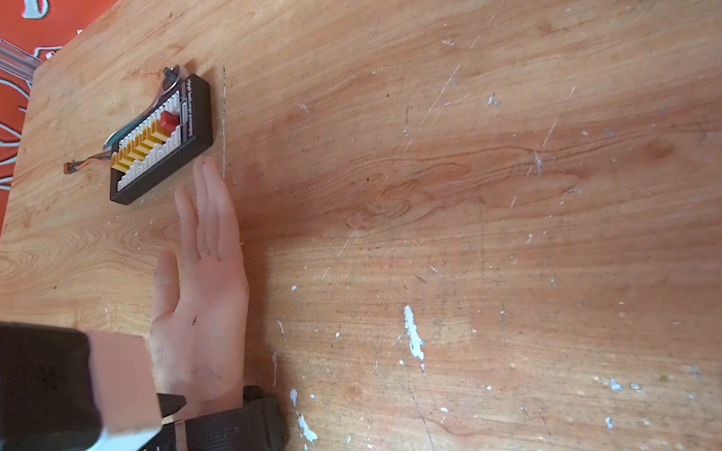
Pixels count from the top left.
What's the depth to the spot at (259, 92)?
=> 34.6 cm or so.
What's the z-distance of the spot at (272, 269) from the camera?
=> Estimated at 28.9 cm.
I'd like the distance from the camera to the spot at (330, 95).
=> Somewhere near 30.1 cm.
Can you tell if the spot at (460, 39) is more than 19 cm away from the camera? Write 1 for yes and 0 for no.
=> 1
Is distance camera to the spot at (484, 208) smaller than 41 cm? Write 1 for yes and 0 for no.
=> 1
